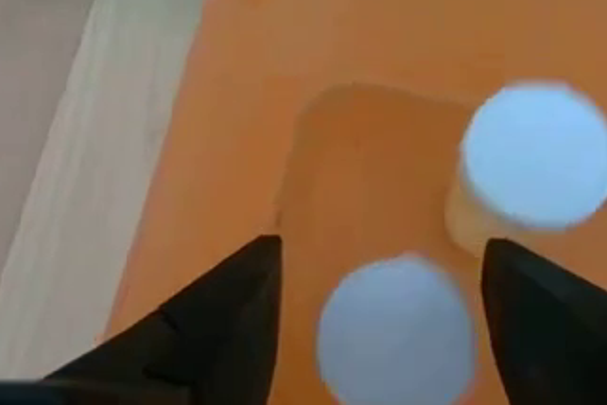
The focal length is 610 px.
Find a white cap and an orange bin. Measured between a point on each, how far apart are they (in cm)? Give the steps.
White cap: at (539, 142), depth ≈ 10.6 cm
Orange bin: at (350, 150), depth ≈ 17.6 cm
Difference across the image ≈ 3.0 cm
Depth difference = 17.6 - 10.6 = 7.0 cm
Total distance = √(difference across the image² + depth difference²) = √(3.0² + 7.0²) = 7.6 cm
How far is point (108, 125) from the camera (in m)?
0.183
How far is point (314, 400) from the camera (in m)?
0.159
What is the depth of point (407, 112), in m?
0.178
